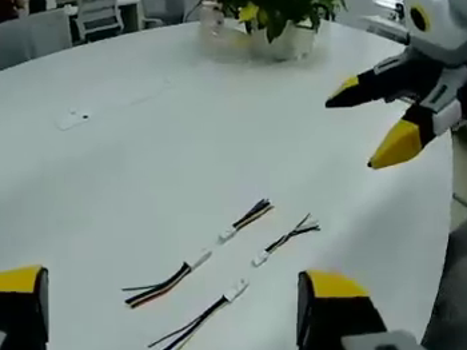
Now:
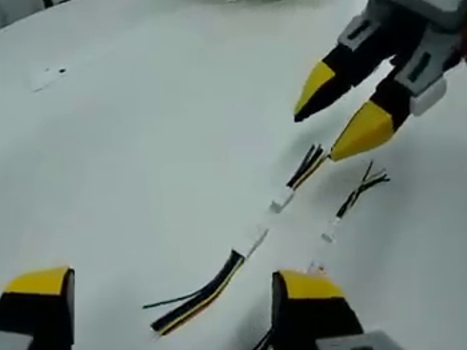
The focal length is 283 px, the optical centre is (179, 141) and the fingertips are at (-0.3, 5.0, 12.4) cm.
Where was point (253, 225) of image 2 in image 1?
[201, 248]
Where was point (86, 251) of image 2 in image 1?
[78, 262]
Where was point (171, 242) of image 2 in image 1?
[145, 253]
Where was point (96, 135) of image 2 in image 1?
[107, 173]
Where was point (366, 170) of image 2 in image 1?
[301, 220]
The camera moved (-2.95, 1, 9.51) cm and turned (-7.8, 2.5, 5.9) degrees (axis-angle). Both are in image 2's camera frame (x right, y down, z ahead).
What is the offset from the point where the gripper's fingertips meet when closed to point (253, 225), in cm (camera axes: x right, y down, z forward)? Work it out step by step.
In image 1: (201, 248)
Lens distortion: small
Without the rotation = (201, 248) rotated by (7.8, -2.5, -5.9) degrees = (196, 204)
Parallax in x = 196 - 253 = -57 px
Pixels from centre = 196 - 179 = 17 px
Depth = (focal length · move right - pixels from centre · move ahead) / parallax = (283 · (-2.95) - 17 · 9.51) / (-57) = (-834.85 - 161.67) / (-57) = -996.52 / (-57) = 17.5 cm
Right of the camera ≈ 4.8 cm
Down from the camera ≈ 5.5 cm
Offset = (right, down, depth) - fingertips = (4.8, 5.5, 17.5) - (-0.3, 5.0, 12.4) = (5.1, 0.5, 5.1) cm
Between the fingers? no
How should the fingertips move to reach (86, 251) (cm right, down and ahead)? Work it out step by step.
In image 1: (78, 262)
Lens distortion: too large to triangulate
Depth by eye ≈ 17.4 cm
Right of the camera ≈ -6.3 cm
Down from the camera ≈ 7.5 cm
Offset = (right, down, depth) - fingertips = (-6.3, 7.5, 17.4) - (-0.3, 5.0, 12.4) = (-6.0, 2.5, 5.0) cm
Between the fingers? no
